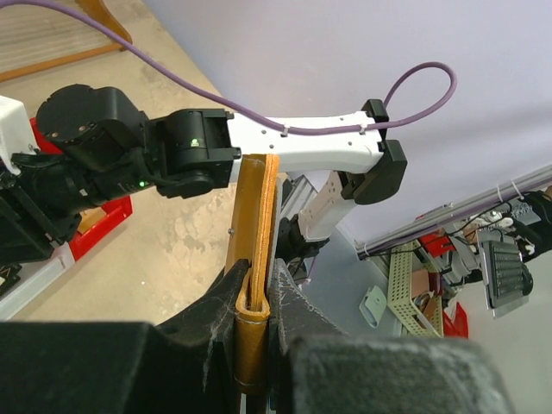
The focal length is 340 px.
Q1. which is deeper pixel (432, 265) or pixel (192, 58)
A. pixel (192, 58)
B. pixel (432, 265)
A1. B.

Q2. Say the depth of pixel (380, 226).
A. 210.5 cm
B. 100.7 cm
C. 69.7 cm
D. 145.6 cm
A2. B.

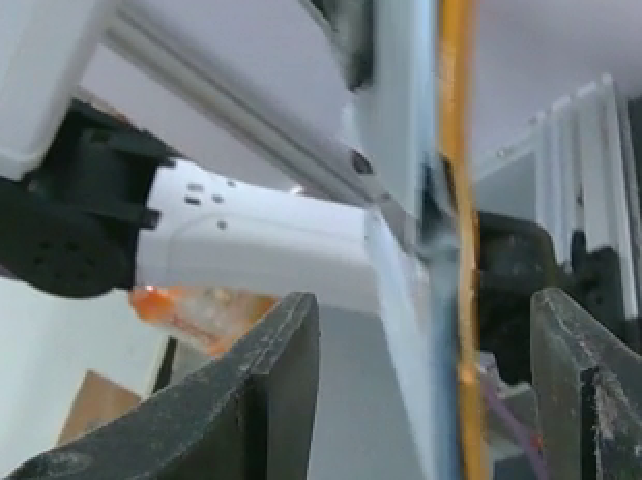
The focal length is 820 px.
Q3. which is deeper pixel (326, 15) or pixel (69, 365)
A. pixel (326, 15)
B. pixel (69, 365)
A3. B.

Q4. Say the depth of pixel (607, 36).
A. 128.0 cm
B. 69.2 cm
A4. B.

